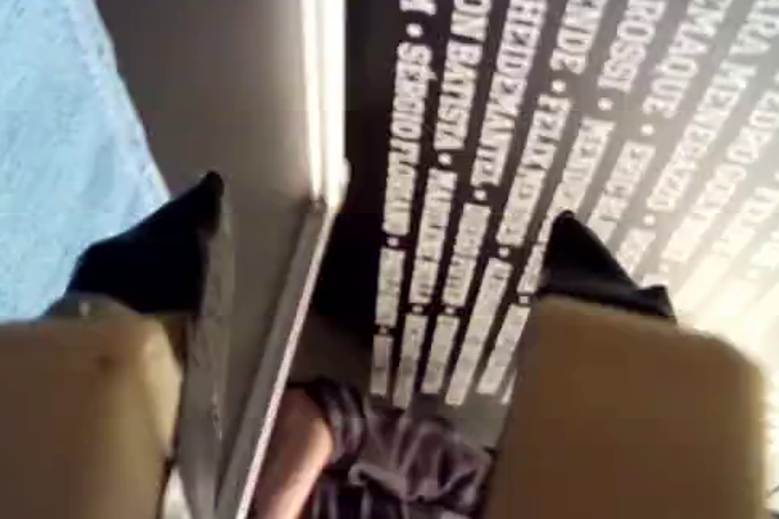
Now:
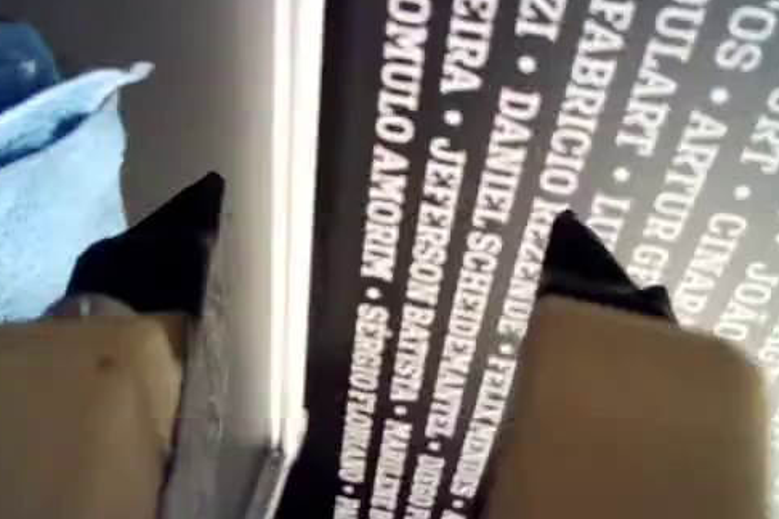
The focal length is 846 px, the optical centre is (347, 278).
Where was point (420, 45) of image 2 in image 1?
out of view
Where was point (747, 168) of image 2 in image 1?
out of view
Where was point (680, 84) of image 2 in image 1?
out of view
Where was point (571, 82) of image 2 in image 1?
out of view
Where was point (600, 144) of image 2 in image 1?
out of view
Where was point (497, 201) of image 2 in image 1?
out of view
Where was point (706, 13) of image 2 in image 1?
out of view
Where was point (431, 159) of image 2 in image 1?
out of view
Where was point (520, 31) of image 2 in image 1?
out of view
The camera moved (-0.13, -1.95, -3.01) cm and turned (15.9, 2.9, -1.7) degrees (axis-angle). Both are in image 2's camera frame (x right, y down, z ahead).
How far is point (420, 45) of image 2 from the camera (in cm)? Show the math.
Match in image 1: out of view, so can't triangulate
Estimated depth ≈ 59.5 cm
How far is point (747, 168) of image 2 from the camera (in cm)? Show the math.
Match in image 1: out of view, so can't triangulate
Estimated depth ≈ 60.2 cm
